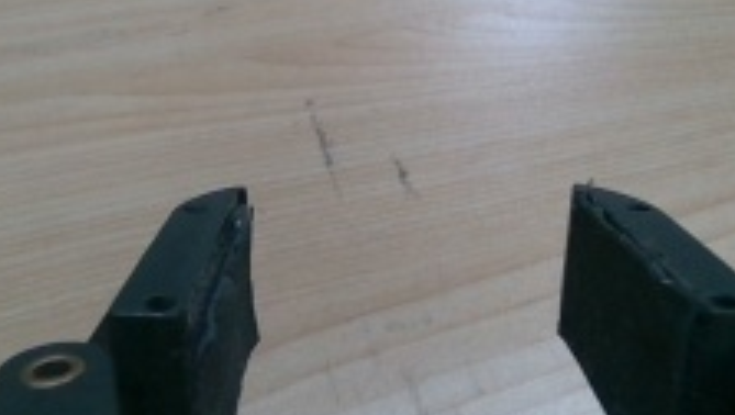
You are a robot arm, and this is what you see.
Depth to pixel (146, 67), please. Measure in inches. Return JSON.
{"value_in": 9.5}
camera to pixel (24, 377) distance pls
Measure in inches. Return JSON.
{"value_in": 2.6}
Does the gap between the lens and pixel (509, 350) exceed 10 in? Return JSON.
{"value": false}
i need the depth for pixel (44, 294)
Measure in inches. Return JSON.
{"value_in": 7.4}
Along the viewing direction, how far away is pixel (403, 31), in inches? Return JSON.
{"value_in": 10.3}
